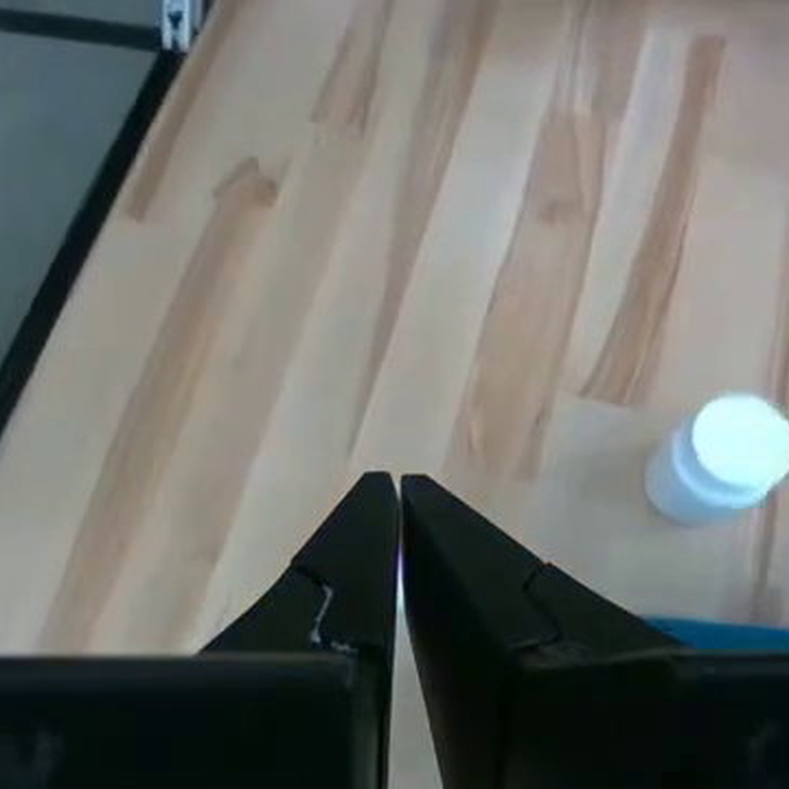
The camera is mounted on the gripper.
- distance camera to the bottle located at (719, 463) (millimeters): 259
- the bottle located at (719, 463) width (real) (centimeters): 4.0
